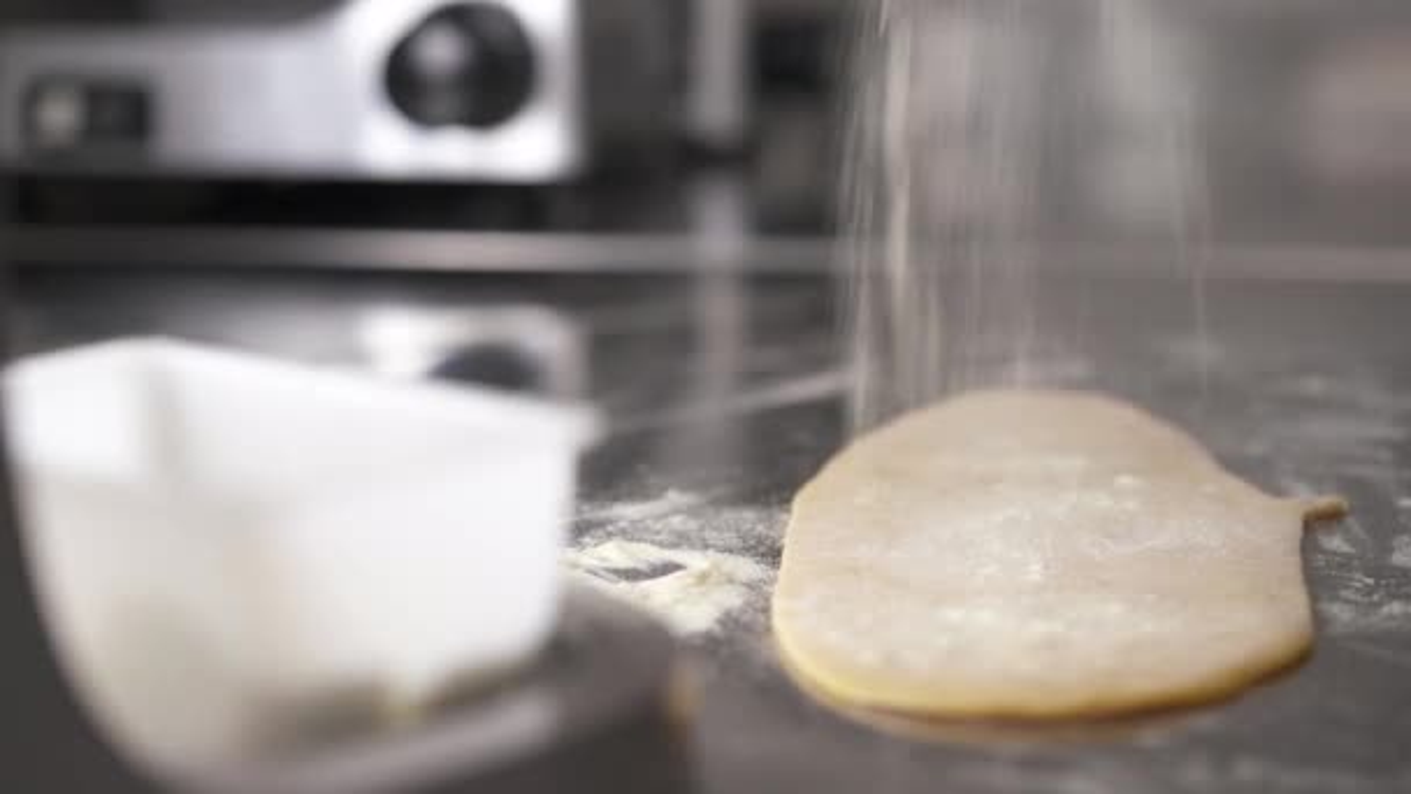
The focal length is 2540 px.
Quick one: the spot at pixel [307, 632] nearer the lens than the flattened dough at [1038, 565]? Answer yes or no.

yes

For this image, determine the depth of the spot at pixel [1024, 595]. I need it in centimetres. A rough figure will do. Digits only.

90

Need depth of the spot at pixel [1129, 595] from the camera. I need it in centimetres. A rough figure will do. Digits only.

91

How far is the spot at pixel [1173, 597] from me, looking through this camera? I need it in centimetres. A rough figure will do. Digits only.

91

